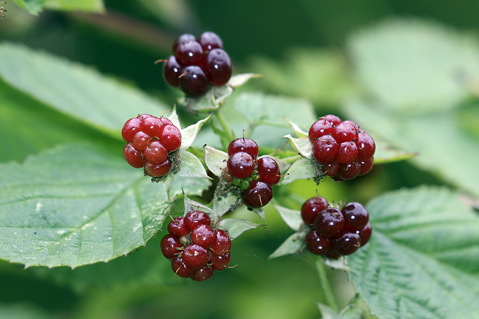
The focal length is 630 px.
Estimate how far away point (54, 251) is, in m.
0.11
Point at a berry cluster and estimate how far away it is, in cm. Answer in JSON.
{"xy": [196, 246], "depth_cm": 10.3}
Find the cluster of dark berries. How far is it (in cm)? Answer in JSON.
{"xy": [197, 64], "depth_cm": 12.5}
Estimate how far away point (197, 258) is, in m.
0.10
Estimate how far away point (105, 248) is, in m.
0.11
